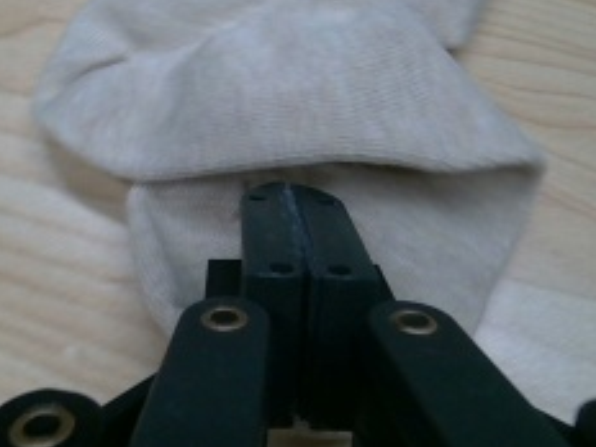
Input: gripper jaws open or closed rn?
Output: Closed
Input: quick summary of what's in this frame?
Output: A black two-fingered gripper reaches toward a crumpled, light grey-beige piece of knit fabric, likely a sock, on a pale wood-grain surface.
Input: what depth is the sock located at column 273, row 70 at
Measure in meters. No need to be exact. Number only.
Output: 0.10
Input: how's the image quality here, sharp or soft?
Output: Soft and slightly blurry
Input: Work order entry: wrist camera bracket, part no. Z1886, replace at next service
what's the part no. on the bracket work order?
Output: Z1886
